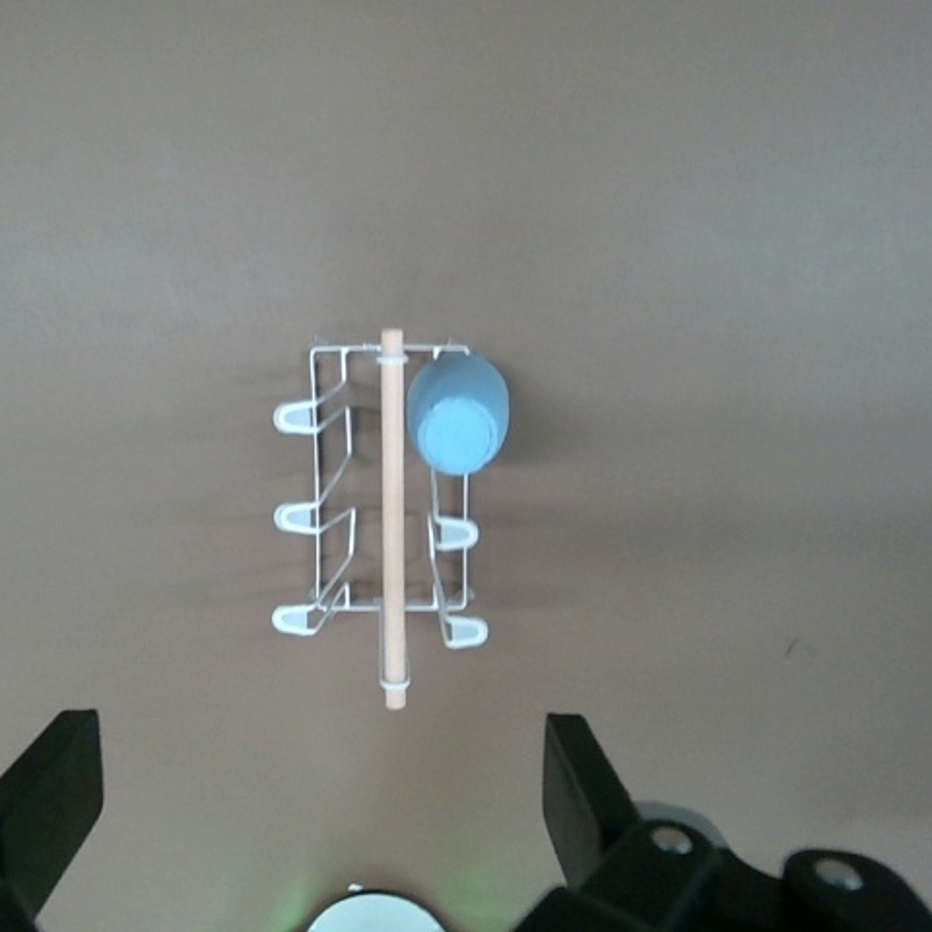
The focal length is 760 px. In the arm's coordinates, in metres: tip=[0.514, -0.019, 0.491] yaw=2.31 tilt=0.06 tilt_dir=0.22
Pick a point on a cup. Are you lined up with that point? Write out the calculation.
Cup: at (461, 412)
Spot straight below the gripper: (375, 464)
Gap right in the image ≈ 0.058 m
Gap up in the image ≈ 0.054 m
Image right, in the arm's axes = (cos(yaw), sin(yaw)) = (cos(2.31), sin(2.31)) = (-0.674, 0.739)
Image up, in the arm's axes = (-sin(yaw), cos(yaw)) = (-0.739, -0.674)
Move = gap right × image right + gap up × image up = 0.058 × (-0.674, 0.739) + 0.054 × (-0.739, -0.674) = (-0.079, 0.006) m
New position = tip + move = (0.514, -0.019) + (-0.079, 0.006) = (0.435, -0.013) m
Length of the move = √((-0.079)² + 0.006²) = 0.079 m
Lined up (within 0.02 m)? 0.079 ≥ 0.02, so no
